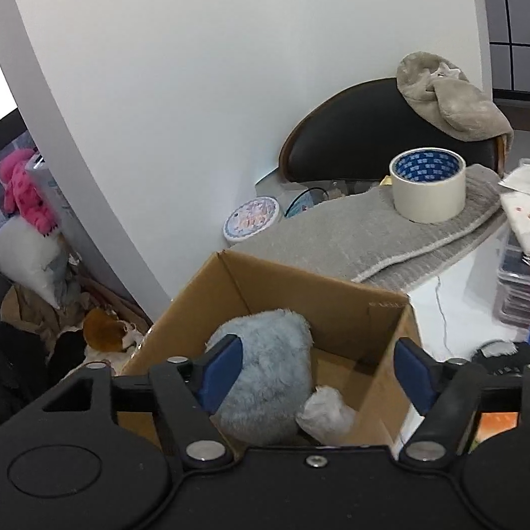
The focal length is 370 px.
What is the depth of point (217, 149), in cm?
73.3
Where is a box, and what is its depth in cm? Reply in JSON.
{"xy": [347, 308], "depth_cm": 24.4}
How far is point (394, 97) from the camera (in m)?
0.75
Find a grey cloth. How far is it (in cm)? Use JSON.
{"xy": [357, 237], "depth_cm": 39.3}
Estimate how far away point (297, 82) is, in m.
0.90
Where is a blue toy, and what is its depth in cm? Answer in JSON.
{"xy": [267, 373], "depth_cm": 22.1}
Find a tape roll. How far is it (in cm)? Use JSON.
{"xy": [427, 189], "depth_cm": 36.8}
